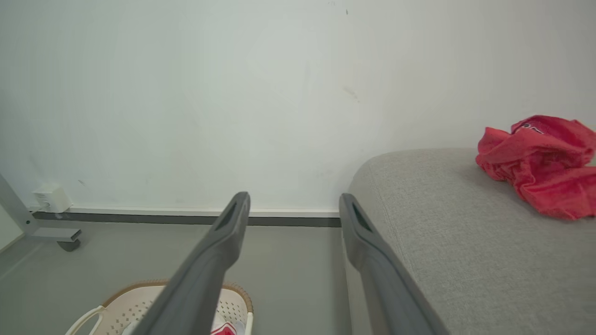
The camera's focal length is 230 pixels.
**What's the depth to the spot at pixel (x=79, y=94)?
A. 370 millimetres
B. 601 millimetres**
B

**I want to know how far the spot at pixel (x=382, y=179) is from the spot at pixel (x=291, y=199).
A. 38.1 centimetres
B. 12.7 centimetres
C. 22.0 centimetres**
A

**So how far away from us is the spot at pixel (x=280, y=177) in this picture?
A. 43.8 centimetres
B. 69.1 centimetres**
B

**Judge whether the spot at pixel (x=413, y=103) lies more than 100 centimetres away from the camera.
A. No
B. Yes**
A

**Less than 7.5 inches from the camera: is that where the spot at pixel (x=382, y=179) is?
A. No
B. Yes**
A

